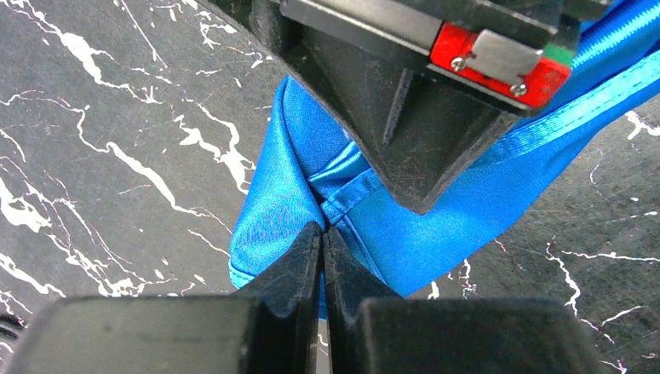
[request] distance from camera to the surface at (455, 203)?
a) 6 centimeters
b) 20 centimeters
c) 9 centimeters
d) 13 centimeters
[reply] d
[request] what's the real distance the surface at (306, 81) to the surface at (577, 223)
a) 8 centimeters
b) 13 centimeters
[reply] b
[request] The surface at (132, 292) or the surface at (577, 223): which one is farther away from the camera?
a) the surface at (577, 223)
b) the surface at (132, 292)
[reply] b
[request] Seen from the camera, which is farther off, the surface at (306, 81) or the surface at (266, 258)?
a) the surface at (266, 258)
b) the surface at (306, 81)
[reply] a
